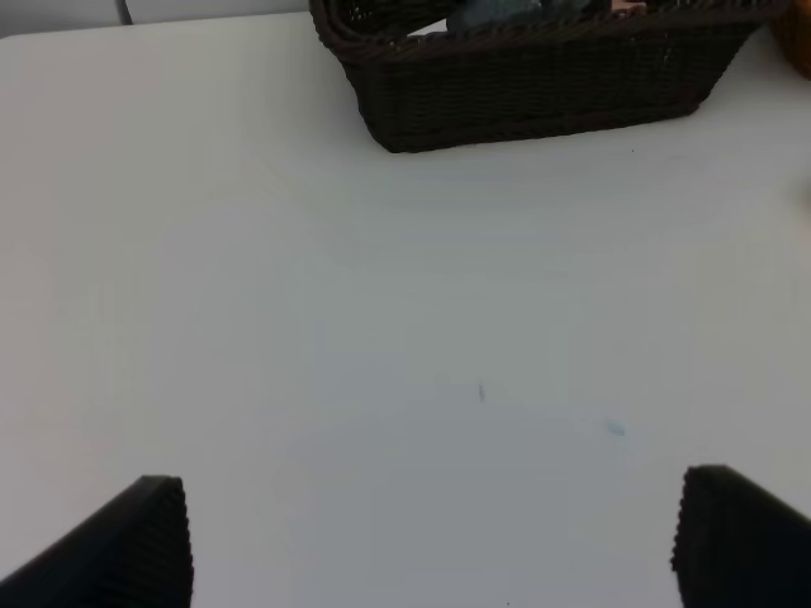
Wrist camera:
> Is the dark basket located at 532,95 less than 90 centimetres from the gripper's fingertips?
yes
